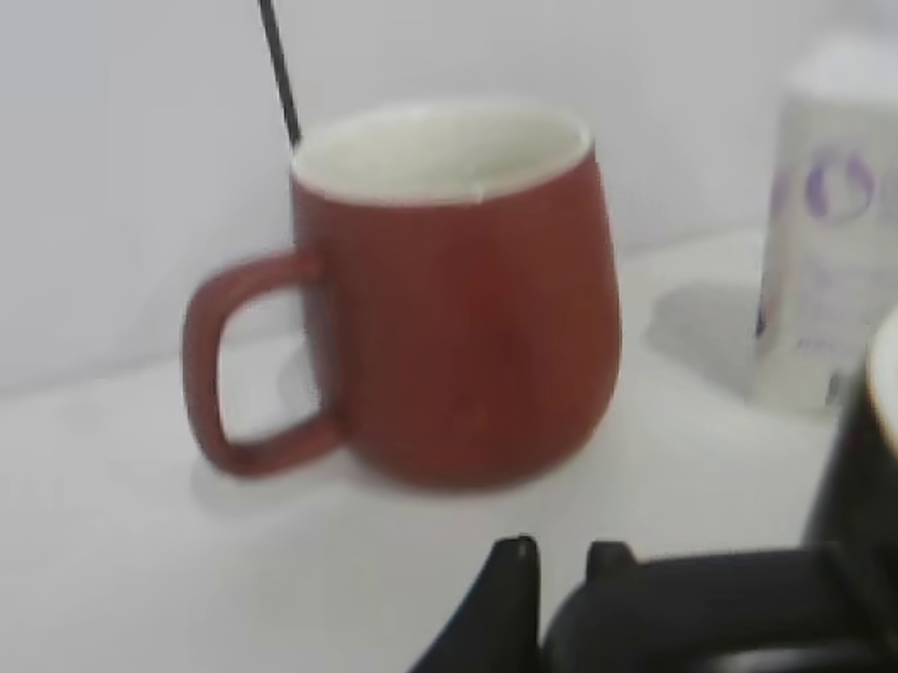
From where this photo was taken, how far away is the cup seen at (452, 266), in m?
About 0.189 m.
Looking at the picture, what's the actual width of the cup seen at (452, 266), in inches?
Close to 4.2 in.
